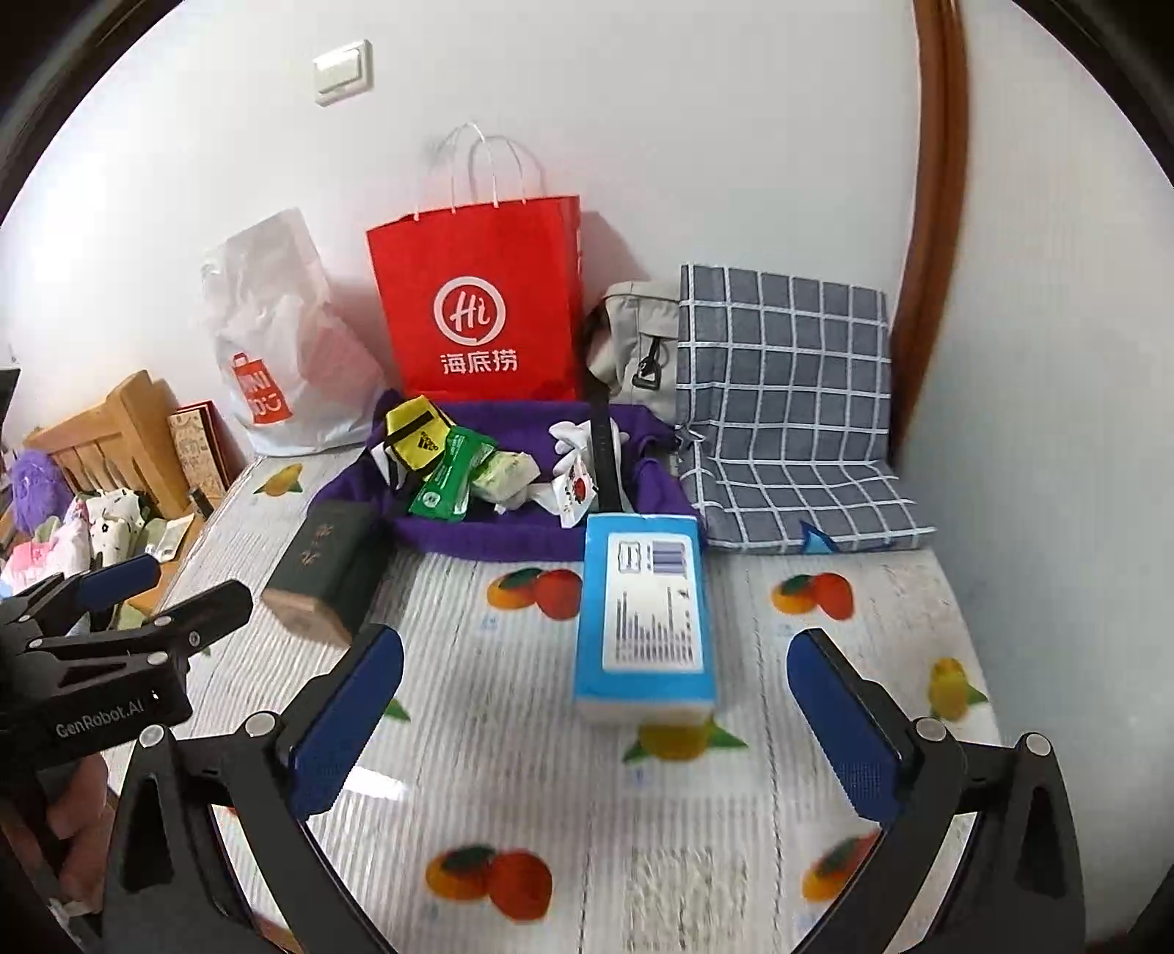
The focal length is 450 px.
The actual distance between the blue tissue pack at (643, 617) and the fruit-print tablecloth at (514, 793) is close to 6.0 inches.
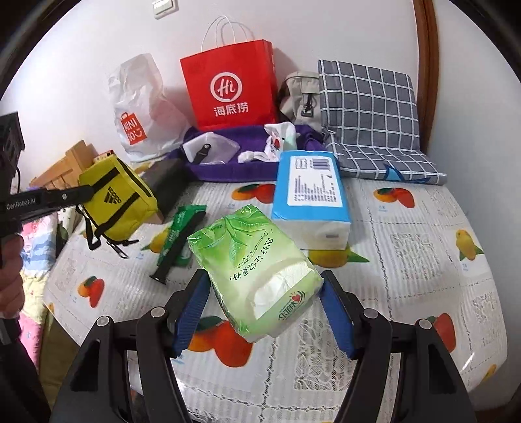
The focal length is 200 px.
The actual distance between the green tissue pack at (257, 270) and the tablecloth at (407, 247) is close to 9.2 inches.
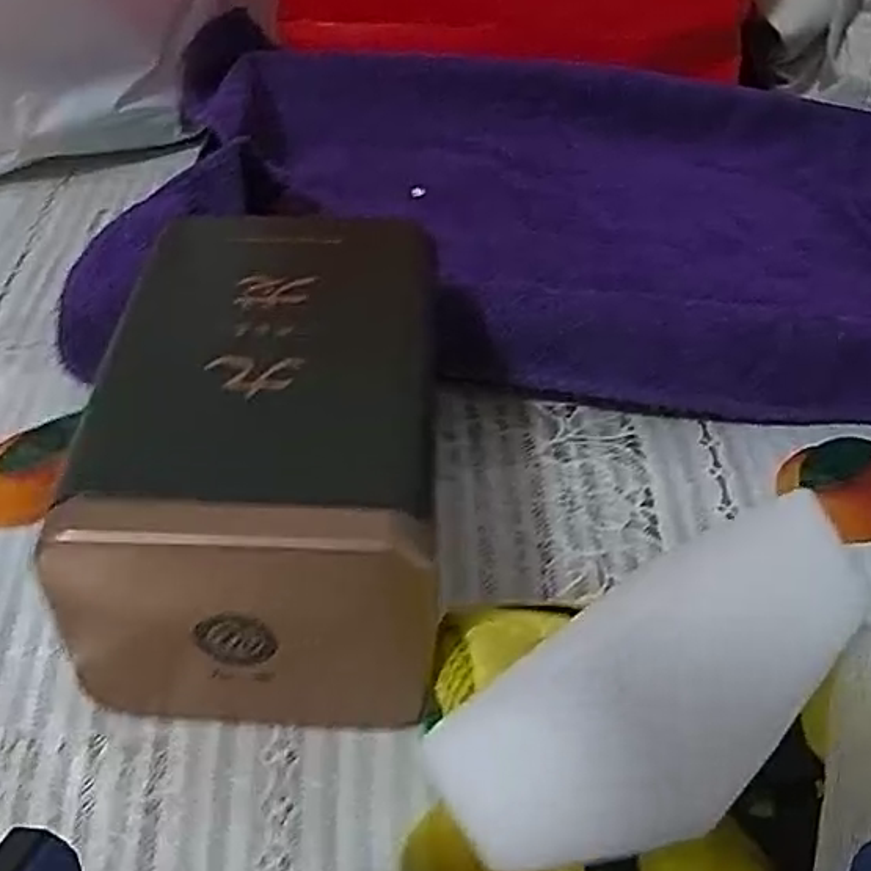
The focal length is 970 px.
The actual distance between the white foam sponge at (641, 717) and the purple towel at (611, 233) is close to 10.8 inches.
